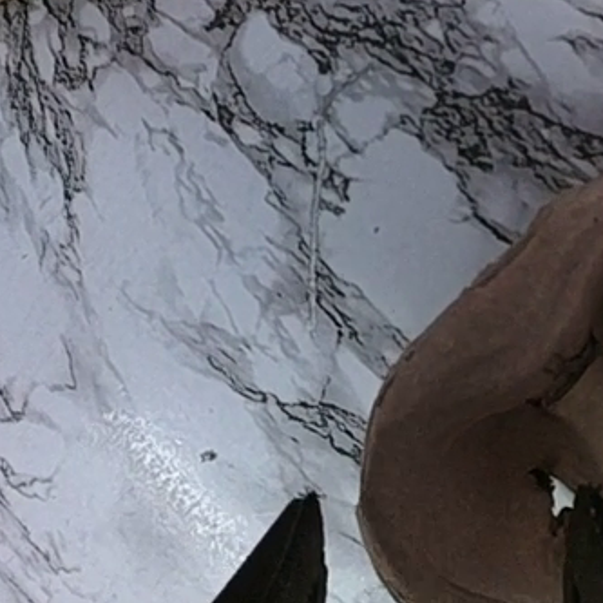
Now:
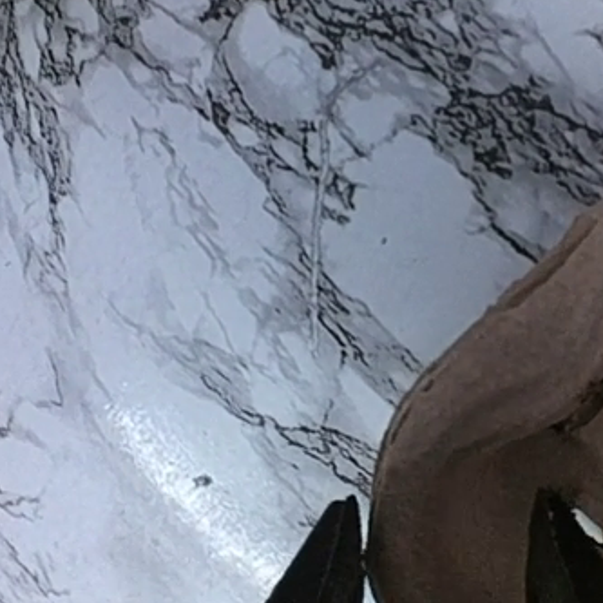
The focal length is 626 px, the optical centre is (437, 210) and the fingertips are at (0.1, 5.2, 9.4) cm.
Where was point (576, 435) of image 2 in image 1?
[552, 410]
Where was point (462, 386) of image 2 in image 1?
[438, 355]
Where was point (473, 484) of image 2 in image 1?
[456, 451]
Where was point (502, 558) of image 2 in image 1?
[484, 519]
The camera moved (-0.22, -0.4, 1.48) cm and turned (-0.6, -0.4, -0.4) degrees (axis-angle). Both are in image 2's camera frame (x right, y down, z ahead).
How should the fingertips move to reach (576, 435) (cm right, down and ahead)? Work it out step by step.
In image 1: (552, 410)
Lens distortion: too large to triangulate
Depth by eye ≈ 12.9 cm
Right of the camera ≈ 3.0 cm
Down from the camera ≈ 4.9 cm
From the fingertips = (right, down, depth) - fingertips = (3.0, 4.9, 12.9) - (0.1, 5.2, 9.4) = (2.9, -0.3, 3.5) cm
Between the fingers? no
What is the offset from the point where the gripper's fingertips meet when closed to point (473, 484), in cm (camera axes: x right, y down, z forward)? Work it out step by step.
In image 1: (456, 451)
Lens distortion: too large to triangulate
Depth by eye ≈ 10.6 cm
Right of the camera ≈ 0.7 cm
Down from the camera ≈ 5.0 cm
From the fingertips = (right, down, depth) - fingertips = (0.7, 5.0, 10.6) - (0.1, 5.2, 9.4) = (0.6, -0.2, 1.2) cm
Between the fingers? maybe
